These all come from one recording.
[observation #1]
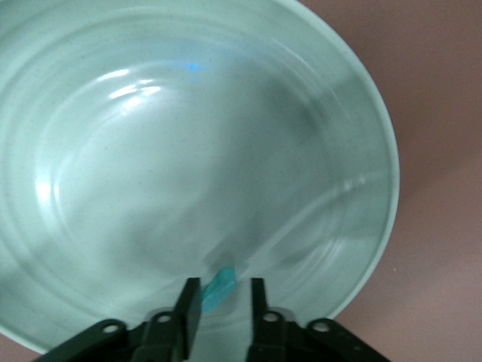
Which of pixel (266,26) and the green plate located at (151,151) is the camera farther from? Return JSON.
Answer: {"value": "green plate located at (151,151)"}
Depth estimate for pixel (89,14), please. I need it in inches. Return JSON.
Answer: {"value_in": 3.8}
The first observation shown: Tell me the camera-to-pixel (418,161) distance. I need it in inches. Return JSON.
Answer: {"value_in": 6.1}
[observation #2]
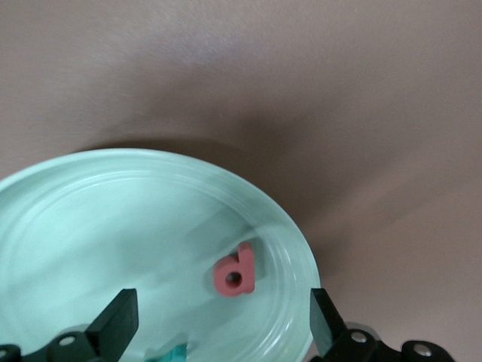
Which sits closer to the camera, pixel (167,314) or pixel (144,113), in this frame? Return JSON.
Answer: {"value": "pixel (144,113)"}
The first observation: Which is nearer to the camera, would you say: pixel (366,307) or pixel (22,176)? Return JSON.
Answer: {"value": "pixel (22,176)"}
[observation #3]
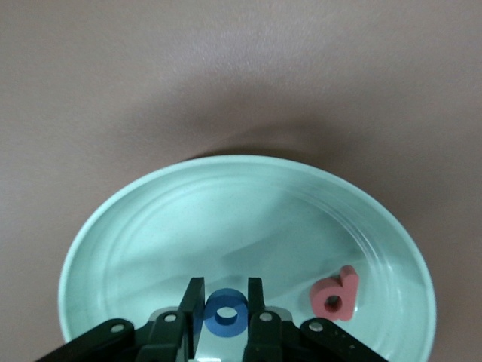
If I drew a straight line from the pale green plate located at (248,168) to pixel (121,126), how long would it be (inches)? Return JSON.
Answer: {"value_in": 2.8}
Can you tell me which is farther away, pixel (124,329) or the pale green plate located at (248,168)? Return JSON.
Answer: {"value": "pale green plate located at (248,168)"}
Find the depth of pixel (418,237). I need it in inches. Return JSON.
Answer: {"value_in": 6.4}
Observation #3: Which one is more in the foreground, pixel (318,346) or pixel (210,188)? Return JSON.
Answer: {"value": "pixel (318,346)"}
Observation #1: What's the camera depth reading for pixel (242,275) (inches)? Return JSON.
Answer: {"value_in": 6.4}
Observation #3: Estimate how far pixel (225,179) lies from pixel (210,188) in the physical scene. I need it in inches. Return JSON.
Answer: {"value_in": 0.4}
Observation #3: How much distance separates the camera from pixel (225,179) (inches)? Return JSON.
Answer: {"value_in": 5.7}
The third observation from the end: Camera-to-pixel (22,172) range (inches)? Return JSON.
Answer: {"value_in": 4.9}
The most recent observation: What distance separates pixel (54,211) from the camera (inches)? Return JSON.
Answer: {"value_in": 6.6}
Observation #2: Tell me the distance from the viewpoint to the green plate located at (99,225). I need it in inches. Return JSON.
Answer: {"value_in": 6.2}
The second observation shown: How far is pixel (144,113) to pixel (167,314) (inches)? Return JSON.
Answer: {"value_in": 4.8}
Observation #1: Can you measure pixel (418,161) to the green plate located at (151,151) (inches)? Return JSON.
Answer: {"value_in": 5.4}
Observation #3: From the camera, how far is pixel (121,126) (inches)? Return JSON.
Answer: {"value_in": 5.9}
